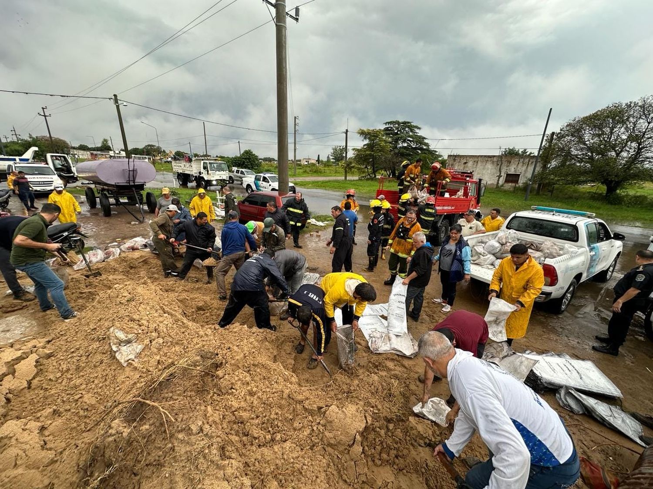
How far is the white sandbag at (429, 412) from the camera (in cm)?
252.3
